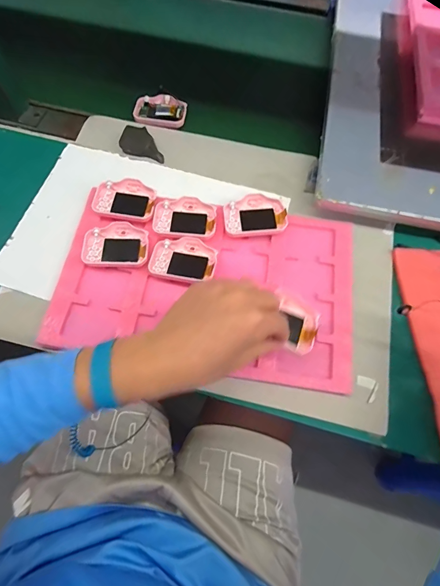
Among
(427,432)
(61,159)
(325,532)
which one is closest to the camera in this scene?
(427,432)

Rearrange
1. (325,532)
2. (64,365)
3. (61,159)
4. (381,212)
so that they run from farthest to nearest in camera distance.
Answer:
1. (325,532)
2. (61,159)
3. (381,212)
4. (64,365)

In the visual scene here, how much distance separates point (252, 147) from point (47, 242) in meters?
0.335

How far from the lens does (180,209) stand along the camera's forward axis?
47.5cm

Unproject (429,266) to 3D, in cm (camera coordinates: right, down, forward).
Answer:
(27.7, -3.5, 47.0)

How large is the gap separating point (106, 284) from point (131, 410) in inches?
8.16

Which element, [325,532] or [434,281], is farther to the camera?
[325,532]

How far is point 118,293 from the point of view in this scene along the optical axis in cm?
43.8

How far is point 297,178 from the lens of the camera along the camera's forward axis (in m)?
0.516

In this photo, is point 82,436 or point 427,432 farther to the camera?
point 82,436

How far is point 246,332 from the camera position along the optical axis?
0.289 m

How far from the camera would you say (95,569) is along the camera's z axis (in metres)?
0.398

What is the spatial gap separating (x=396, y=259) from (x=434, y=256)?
0.049 meters

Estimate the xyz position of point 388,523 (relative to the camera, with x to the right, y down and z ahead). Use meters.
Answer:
(0.529, 0.723, 1.150)

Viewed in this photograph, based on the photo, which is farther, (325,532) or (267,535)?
(325,532)

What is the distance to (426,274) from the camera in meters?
0.467

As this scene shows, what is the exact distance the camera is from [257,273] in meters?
0.458

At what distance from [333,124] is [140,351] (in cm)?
42.4

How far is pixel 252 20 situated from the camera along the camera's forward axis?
2.471ft

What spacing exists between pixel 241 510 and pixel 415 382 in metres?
0.281

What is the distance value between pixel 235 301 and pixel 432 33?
1.984ft

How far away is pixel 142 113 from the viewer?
1.856ft

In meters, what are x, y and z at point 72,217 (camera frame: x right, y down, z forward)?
(-0.221, -0.113, 0.509)
